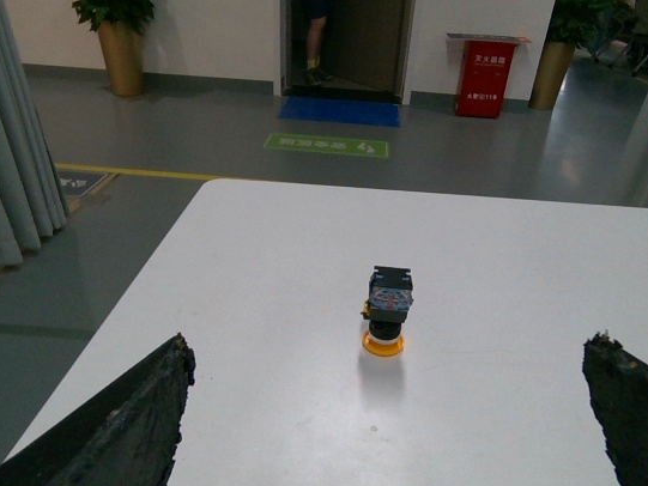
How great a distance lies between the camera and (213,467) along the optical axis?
12.37 inches

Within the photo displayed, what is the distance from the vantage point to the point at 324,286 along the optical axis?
0.51 metres

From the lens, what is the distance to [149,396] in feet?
0.26

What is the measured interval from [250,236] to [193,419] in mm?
289

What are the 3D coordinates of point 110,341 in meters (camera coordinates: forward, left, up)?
(0.424, 0.188, -0.087)

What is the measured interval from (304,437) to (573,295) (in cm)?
34.6

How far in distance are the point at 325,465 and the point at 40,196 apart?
1617 mm

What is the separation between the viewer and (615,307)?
0.49 metres

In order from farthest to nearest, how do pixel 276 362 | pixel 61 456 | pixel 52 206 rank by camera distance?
pixel 52 206
pixel 276 362
pixel 61 456

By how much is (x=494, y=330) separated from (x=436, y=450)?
0.524ft

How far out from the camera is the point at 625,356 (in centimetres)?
9.0

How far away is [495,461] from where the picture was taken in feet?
1.06

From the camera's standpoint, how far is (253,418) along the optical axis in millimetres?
351

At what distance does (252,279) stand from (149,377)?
440mm

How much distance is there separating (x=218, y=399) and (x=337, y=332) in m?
0.13

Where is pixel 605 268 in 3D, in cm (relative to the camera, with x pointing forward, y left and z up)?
(56.4, -34.1, -3.1)

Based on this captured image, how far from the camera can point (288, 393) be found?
0.37 meters

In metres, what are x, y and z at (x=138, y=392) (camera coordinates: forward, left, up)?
(0.079, 0.031, -0.025)

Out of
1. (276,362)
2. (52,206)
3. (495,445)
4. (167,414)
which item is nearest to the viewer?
(167,414)

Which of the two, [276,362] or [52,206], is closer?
[276,362]

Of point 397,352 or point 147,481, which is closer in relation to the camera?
point 147,481

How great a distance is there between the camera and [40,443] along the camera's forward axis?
0.07 m

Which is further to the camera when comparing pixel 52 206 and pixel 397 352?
pixel 52 206
